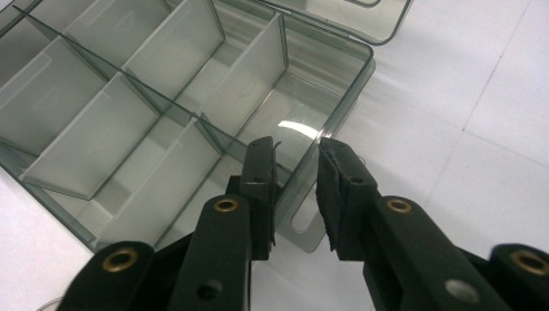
More than 40 centimetres between the camera and the point at (210, 75)?
Answer:
Nope.
Guess how far the point at (145, 65) is from the lens.
Answer:
14.1 centimetres.
How far away does the point at (484, 148) sit from the point where this was shot?
Answer:
13.8 centimetres.
Let me know the depth of the point at (532, 128).
Answer:
13.8 centimetres.
If I'm looking through this camera, how far away is the point at (289, 136)?
Answer:
15.3 centimetres.
What's the z-distance of the point at (457, 93) from the camera?
Answer:
15.0 centimetres.
